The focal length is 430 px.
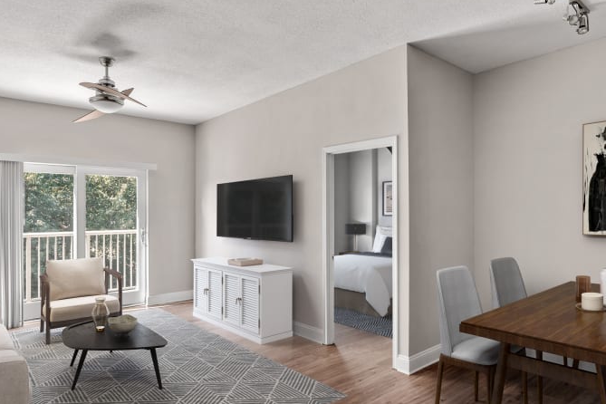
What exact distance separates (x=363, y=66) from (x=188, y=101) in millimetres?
2456

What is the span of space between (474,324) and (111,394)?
2650 mm

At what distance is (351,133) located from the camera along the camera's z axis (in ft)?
13.5

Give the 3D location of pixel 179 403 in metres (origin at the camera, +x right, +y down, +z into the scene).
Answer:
(-0.87, 1.43, 3.06)

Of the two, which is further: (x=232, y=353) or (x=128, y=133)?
(x=128, y=133)

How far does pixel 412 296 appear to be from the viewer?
3.58m

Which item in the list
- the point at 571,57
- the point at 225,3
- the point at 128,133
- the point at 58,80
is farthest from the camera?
the point at 128,133

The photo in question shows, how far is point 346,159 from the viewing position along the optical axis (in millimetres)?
8170

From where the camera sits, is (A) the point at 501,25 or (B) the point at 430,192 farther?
(B) the point at 430,192

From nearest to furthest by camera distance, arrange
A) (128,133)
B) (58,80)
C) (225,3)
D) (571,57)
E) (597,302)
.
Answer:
(597,302) < (225,3) < (571,57) < (58,80) < (128,133)

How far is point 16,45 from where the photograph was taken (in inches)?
145

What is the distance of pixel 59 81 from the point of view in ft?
15.3

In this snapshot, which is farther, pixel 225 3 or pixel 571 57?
pixel 571 57

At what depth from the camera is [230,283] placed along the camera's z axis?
194 inches

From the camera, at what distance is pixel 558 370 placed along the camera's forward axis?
2.09 metres

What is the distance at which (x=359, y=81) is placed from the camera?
4036 millimetres

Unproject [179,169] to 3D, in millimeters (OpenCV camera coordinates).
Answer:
(-1882, -494, 6662)

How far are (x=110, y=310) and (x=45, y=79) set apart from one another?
2.51 metres

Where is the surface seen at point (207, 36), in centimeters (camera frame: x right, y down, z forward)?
(-76, -133, 349)

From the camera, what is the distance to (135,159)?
245 inches

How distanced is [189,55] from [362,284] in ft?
10.5

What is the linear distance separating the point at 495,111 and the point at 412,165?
1212 mm

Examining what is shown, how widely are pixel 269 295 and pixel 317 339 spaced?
673mm
